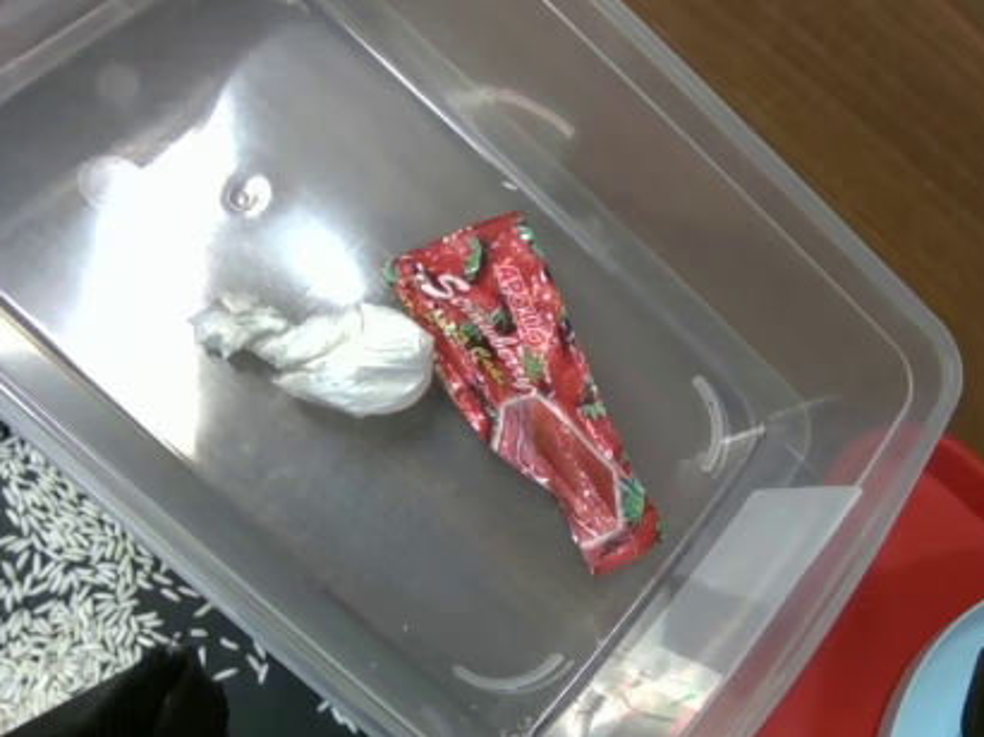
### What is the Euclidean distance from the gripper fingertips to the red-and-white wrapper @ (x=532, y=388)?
~19.4 centimetres.

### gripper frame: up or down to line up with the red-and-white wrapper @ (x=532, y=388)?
Down.

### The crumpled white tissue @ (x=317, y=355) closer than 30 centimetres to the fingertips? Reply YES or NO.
YES.

